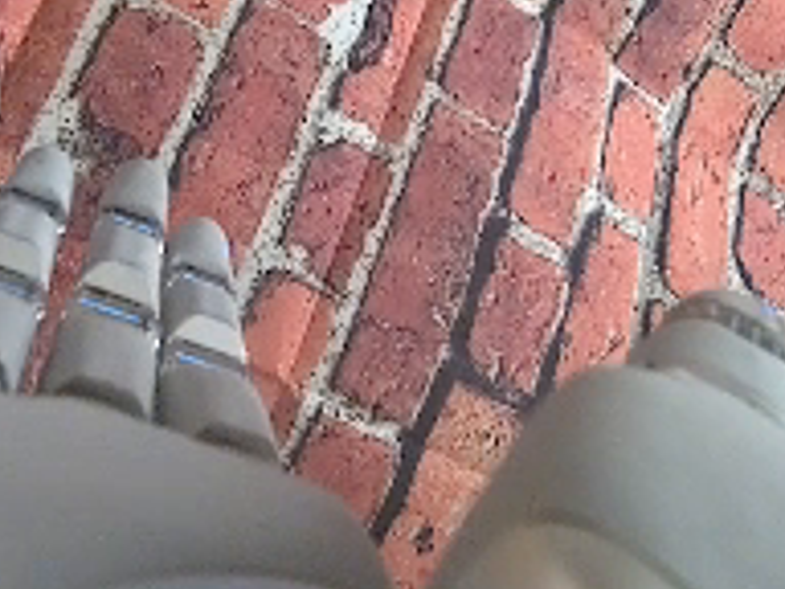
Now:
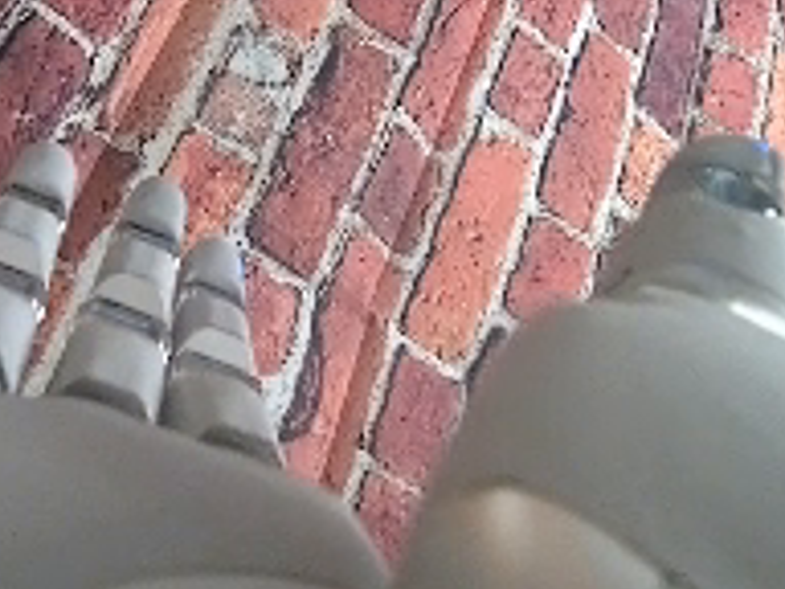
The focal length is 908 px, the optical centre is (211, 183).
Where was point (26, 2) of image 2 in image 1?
out of view
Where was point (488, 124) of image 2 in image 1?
out of view
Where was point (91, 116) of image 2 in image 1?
out of view
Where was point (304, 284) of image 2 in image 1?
out of view
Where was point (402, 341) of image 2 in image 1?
out of view
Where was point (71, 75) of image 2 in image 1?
out of view
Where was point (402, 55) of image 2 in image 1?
out of view
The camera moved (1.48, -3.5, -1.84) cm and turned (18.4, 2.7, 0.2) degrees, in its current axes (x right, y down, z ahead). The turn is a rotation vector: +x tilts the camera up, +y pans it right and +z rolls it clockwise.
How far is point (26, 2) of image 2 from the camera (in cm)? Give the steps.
Match in image 1: out of view, so can't triangulate
Estimated depth: about 63.7 cm
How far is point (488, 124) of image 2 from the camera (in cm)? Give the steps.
Match in image 1: out of view, so can't triangulate
Estimated depth: about 73.9 cm
